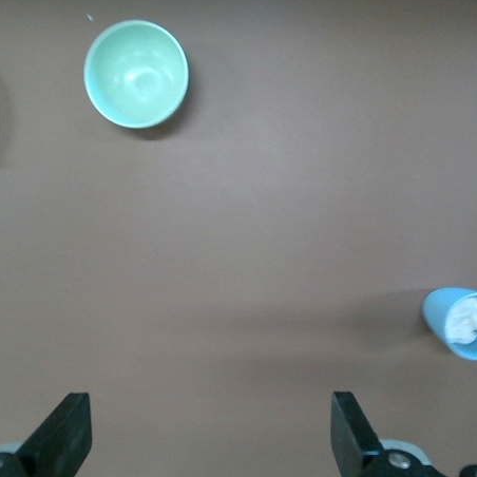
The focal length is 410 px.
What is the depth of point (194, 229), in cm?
58.7
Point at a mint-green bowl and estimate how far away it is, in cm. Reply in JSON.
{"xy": [136, 75], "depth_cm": 56.1}
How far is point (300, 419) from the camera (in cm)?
59.6
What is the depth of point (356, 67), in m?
0.553
